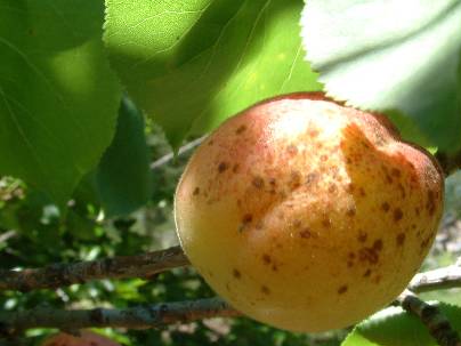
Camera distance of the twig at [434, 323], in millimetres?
235mm

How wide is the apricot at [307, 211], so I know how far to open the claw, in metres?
0.05m

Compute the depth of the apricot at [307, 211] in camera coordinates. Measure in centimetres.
19cm

